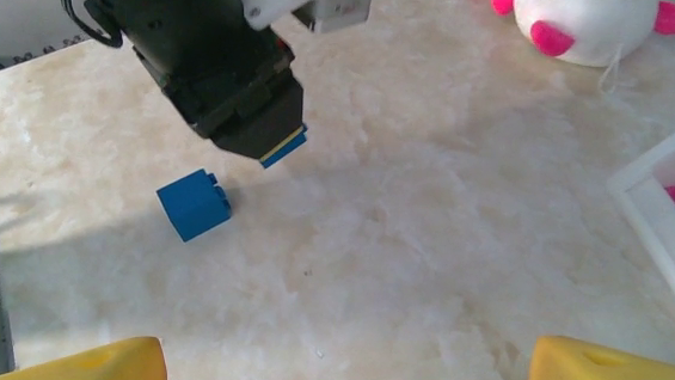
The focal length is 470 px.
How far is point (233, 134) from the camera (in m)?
0.259
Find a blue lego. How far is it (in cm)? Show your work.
Position in the image: (195, 202)
Endpoints: (169, 217), (222, 190)
Size in pixels = sqrt((222 - 169)**2 + (217 - 190)**2) = 59 px
Physical size ~ 4.2 cm
Distance = focal length * physical size / size in pixels = 470 * 4.2 / 59 = 33.5 cm
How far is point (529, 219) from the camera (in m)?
0.350
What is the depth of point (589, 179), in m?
0.368
